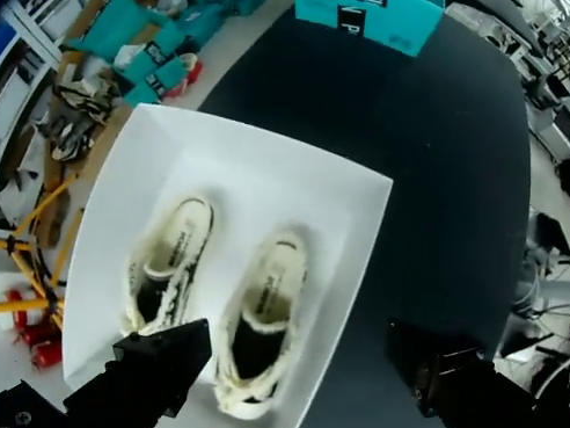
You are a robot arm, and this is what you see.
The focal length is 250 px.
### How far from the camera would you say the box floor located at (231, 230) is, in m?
0.34 meters

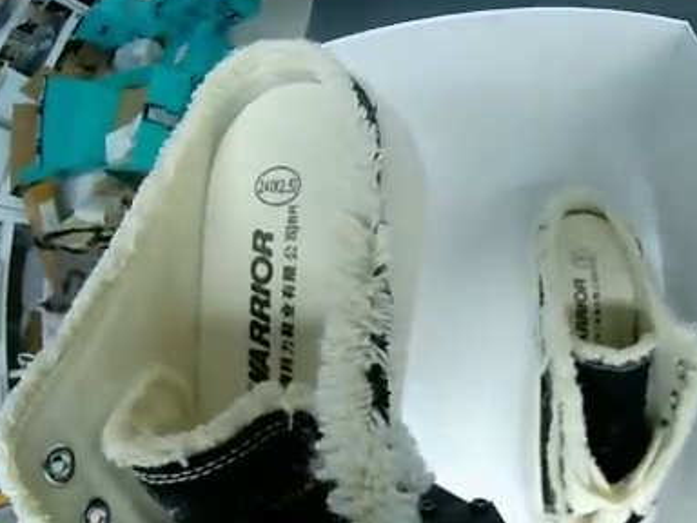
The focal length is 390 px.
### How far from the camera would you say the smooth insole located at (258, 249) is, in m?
0.11 meters

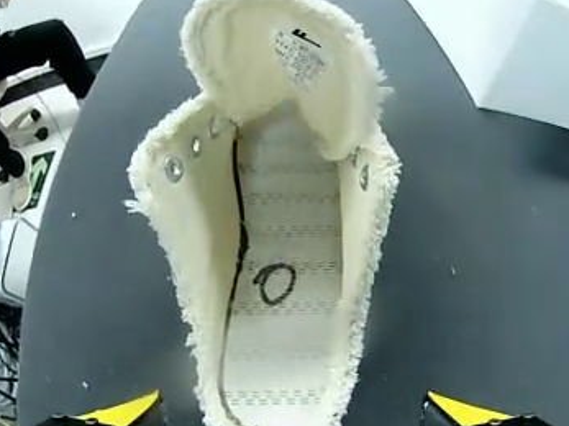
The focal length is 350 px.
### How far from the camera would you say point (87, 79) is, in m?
1.24 meters

